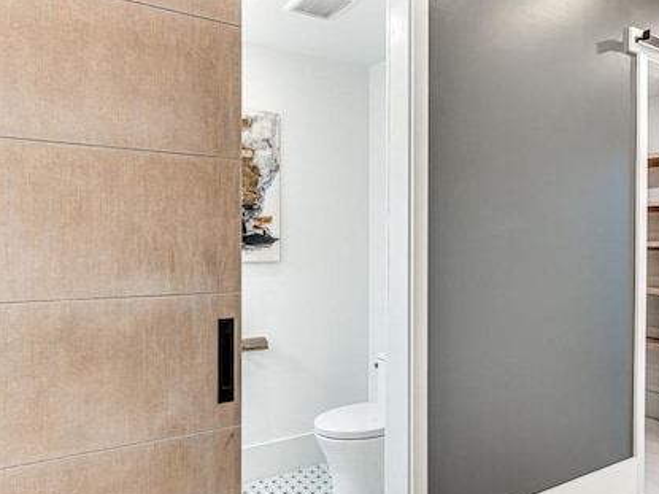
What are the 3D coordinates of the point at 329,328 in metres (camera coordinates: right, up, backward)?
(0.00, -0.52, -3.49)

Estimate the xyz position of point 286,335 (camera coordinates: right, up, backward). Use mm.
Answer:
(-263, -542, -3321)

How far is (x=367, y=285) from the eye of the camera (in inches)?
144

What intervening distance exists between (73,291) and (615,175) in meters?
2.52

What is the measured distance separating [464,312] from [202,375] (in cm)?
116

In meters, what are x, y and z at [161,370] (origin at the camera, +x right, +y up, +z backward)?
(-0.43, -0.31, -1.36)

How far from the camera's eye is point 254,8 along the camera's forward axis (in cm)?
276

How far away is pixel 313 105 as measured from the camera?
344 centimetres

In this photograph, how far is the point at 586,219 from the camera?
2636 millimetres

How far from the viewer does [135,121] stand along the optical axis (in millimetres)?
1348

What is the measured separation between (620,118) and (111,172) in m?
2.46

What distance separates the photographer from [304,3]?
269cm

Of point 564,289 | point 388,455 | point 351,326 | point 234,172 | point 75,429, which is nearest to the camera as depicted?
point 75,429

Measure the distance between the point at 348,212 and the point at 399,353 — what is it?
1.66 meters

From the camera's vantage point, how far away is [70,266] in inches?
49.6

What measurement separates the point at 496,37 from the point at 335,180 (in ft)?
4.71

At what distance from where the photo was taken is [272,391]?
128 inches

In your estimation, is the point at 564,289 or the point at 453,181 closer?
the point at 453,181

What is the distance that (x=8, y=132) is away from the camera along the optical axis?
120 cm

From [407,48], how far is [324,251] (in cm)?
165

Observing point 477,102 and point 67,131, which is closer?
point 67,131

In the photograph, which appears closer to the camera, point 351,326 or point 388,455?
point 388,455

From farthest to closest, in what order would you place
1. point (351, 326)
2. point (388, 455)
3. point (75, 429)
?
point (351, 326), point (388, 455), point (75, 429)
